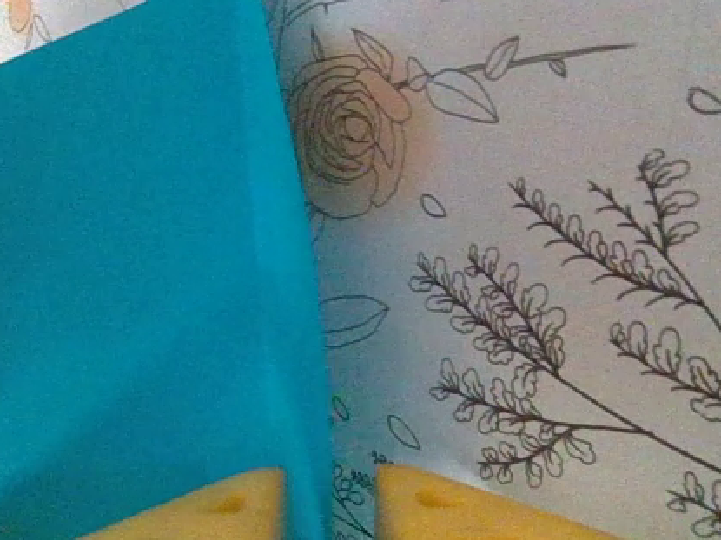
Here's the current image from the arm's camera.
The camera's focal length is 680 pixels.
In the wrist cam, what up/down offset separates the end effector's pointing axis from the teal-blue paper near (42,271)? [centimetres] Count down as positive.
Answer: -2.4
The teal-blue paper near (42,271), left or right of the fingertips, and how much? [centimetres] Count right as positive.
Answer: -4.3
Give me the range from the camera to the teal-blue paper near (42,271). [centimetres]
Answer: 10.2
